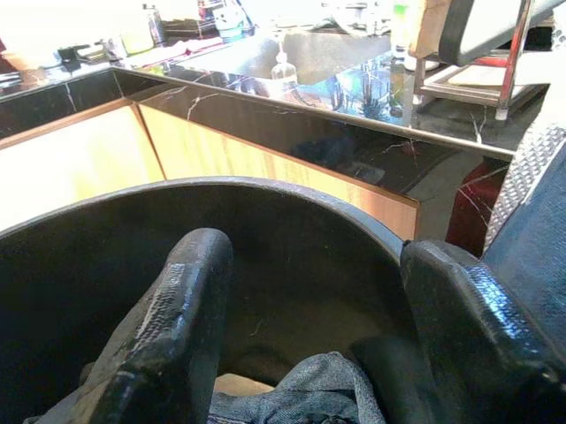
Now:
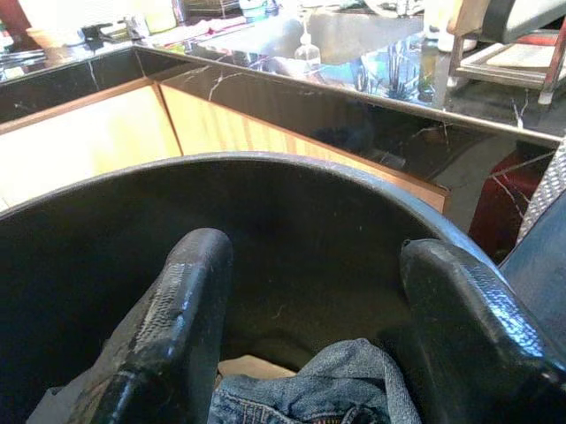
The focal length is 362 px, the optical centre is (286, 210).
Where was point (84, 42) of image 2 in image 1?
[61, 64]
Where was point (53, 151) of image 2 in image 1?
[30, 174]
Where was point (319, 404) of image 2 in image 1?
[293, 417]
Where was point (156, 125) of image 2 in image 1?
[136, 145]
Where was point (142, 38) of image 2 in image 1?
[120, 59]
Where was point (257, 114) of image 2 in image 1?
[236, 132]
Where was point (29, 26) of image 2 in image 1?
[4, 48]
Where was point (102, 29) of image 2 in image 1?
[79, 51]
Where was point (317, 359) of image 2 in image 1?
[291, 373]
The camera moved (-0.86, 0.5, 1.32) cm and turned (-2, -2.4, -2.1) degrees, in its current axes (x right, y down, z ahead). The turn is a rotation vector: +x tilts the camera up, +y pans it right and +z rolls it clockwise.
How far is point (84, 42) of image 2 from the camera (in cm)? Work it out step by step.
Same point in image 1: (61, 64)
Lens distortion: small
Corrected for the turn = (61, 64) rotated by (2, 2.4, 2.1) degrees = (84, 45)
Disparity in y = 45 − 42 = 3 px, too small to triangulate
Estimated depth ≈ 128.8 cm
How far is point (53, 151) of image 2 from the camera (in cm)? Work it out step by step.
Same point in image 1: (30, 174)
Lens distortion: small
Corrected for the turn = (30, 174) rotated by (2, 2.4, 2.1) degrees = (53, 153)
Disparity in y = 153 − 151 = 2 px, too small to triangulate
Estimated depth ≈ 113.7 cm
